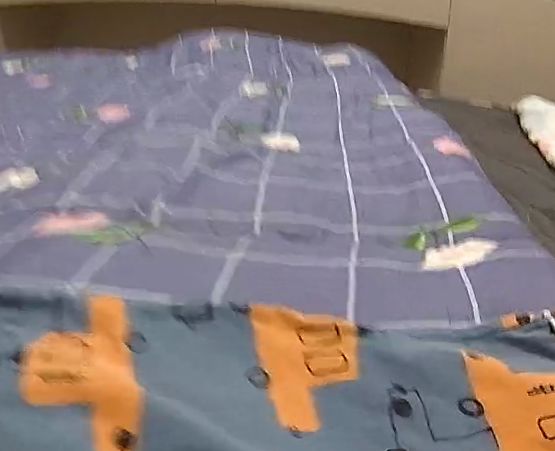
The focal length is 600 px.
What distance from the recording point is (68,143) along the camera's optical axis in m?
0.589

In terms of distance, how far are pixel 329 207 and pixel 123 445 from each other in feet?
0.949

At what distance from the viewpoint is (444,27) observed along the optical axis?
5.586 ft

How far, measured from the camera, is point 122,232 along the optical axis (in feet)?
1.195

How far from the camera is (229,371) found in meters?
0.237

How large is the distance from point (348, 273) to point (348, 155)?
0.250 m

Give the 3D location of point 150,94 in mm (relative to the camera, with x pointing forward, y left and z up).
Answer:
(802, 167, 180)

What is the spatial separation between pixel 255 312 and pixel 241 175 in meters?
0.237

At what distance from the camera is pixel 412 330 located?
293mm

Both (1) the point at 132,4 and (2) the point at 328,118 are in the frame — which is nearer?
(2) the point at 328,118

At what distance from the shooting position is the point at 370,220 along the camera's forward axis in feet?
1.420

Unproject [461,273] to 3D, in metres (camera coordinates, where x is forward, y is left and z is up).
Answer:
(0.354, -0.111, -0.026)

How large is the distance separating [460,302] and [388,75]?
2.451 feet

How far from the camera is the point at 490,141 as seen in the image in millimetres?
923

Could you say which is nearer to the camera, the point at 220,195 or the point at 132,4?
the point at 220,195

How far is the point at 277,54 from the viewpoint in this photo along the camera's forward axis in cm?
110.2

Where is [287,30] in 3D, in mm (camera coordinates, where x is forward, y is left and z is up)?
(1836, -44, 608)

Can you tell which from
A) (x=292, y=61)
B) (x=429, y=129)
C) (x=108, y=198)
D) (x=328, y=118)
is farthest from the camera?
(x=292, y=61)

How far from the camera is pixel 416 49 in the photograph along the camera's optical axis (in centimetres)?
185.8

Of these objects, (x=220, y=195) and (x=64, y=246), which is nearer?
(x=64, y=246)

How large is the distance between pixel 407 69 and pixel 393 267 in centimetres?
167.9

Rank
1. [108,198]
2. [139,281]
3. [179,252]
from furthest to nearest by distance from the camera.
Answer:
1. [108,198]
2. [179,252]
3. [139,281]

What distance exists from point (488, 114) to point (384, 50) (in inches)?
31.37
